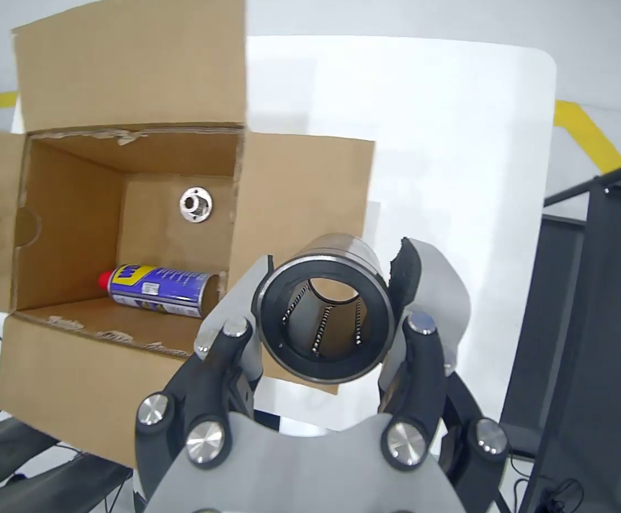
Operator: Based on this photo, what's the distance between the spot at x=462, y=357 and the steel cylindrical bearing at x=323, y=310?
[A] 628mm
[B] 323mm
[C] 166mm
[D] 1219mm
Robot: B
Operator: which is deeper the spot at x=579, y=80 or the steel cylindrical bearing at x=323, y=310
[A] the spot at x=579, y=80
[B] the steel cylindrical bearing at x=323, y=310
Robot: A
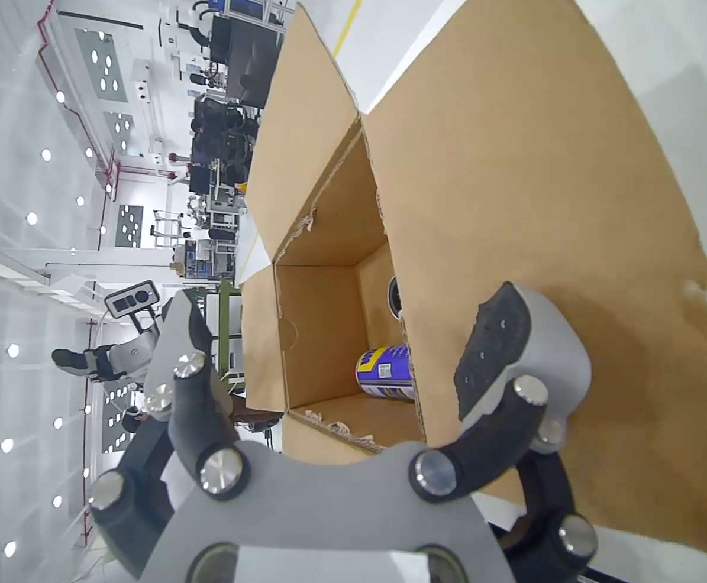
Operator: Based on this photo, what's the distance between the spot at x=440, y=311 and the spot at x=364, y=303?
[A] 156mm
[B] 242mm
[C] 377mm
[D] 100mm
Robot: C
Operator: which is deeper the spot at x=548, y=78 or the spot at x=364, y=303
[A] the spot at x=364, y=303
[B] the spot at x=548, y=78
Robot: A
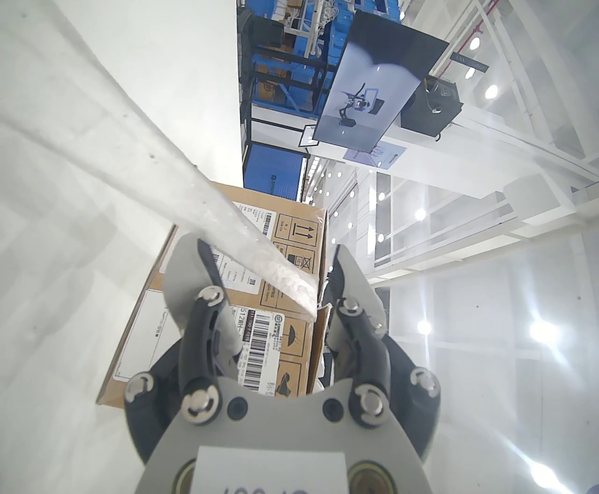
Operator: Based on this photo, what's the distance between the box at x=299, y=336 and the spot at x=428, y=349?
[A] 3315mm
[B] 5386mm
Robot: B
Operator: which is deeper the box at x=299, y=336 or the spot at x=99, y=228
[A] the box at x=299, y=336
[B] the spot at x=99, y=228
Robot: A
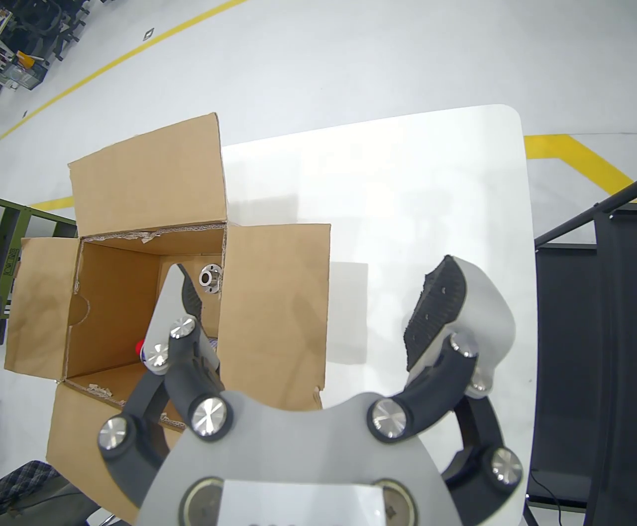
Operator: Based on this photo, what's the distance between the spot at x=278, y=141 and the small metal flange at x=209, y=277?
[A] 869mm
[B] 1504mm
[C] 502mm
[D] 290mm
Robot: D
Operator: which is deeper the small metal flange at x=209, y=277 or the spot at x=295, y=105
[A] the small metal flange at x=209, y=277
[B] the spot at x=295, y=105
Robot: B
